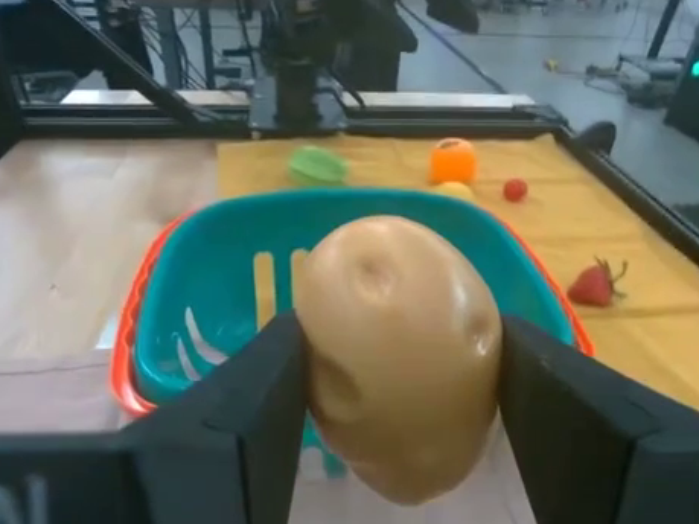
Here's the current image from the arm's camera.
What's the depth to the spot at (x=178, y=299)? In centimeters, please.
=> about 29.9 centimeters
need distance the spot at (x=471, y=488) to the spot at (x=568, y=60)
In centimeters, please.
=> about 499.1 centimeters
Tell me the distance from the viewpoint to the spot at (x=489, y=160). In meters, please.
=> about 0.635 meters
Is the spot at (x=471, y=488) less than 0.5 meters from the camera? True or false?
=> true
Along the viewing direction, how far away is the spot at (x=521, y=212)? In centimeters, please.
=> about 53.3 centimeters
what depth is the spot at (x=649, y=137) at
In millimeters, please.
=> about 3209 millimeters
